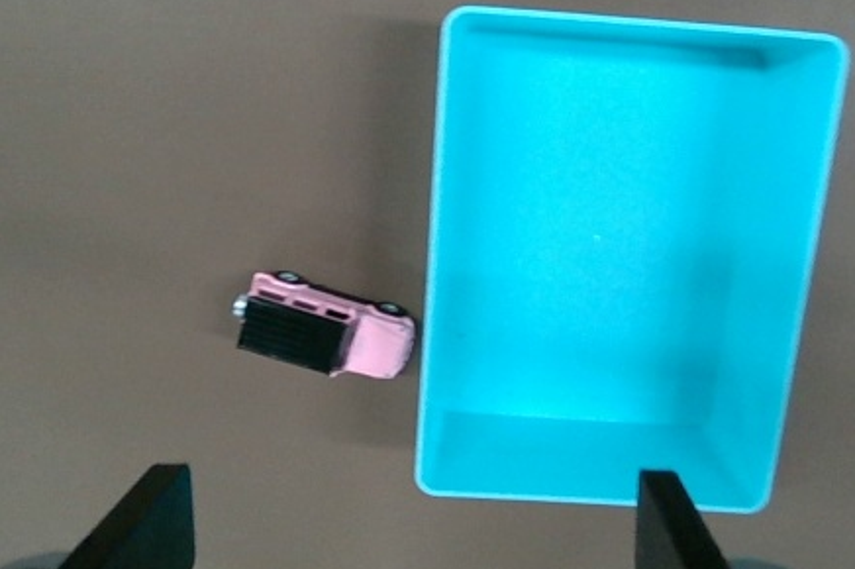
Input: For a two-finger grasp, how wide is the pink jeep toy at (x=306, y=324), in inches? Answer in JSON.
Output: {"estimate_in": 2.2}
